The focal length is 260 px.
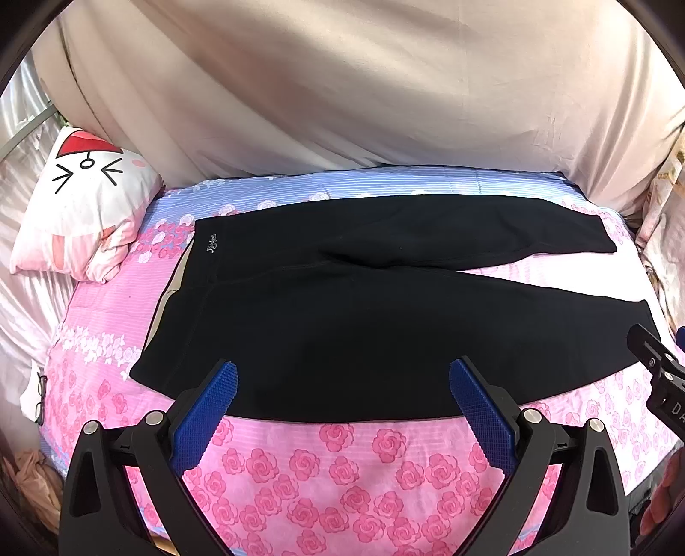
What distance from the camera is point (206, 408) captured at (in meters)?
0.082

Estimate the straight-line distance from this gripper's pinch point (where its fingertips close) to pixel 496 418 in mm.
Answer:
80

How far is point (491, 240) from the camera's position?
0.342 meters

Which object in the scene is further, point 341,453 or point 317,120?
point 317,120

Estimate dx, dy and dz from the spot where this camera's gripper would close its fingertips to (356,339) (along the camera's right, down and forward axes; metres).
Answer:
(0.013, 0.022, 0.153)

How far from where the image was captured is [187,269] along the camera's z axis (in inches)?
14.29

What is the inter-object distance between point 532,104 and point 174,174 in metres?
0.737

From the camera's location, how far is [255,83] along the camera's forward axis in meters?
0.297

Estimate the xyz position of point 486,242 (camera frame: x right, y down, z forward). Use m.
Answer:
(0.204, -0.064, 0.340)

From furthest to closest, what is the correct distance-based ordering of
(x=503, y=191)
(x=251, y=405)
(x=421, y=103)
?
1. (x=503, y=191)
2. (x=421, y=103)
3. (x=251, y=405)

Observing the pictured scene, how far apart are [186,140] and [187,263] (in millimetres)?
253

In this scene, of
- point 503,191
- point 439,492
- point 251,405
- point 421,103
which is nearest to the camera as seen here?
point 439,492

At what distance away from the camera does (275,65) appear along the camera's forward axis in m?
0.270

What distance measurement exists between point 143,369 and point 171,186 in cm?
44.9

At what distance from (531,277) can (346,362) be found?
11.30 inches

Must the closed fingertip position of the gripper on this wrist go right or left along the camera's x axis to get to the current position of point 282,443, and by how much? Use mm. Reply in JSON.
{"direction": "left", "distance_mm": 64}

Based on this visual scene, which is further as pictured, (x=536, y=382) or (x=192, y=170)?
(x=192, y=170)

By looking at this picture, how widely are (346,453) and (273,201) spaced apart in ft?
1.420

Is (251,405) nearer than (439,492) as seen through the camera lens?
No

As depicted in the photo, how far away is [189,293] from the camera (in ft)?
1.094

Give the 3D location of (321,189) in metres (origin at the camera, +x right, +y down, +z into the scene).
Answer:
(-0.046, -0.188, 0.484)

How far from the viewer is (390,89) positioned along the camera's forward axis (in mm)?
315

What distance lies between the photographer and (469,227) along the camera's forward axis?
0.355 metres

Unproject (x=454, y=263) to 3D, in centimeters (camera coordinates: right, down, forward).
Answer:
(14.6, -3.2, 33.1)

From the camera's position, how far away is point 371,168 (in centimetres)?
50.9

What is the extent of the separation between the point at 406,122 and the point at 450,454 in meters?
0.479

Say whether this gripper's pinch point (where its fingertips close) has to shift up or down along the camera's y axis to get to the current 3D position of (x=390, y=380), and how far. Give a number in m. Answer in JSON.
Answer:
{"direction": "down", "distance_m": 0.060}
